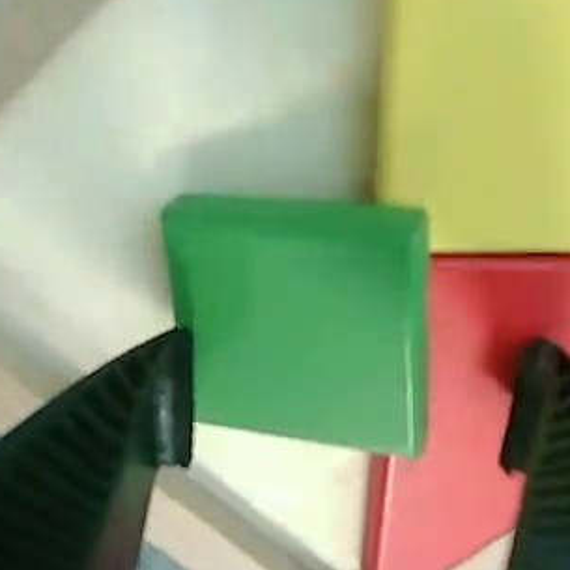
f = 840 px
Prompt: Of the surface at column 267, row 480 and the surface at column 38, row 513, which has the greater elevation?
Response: surface at column 38, row 513

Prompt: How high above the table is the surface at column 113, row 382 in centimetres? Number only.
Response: 2.6

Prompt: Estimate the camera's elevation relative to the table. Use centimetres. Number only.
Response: 11.4

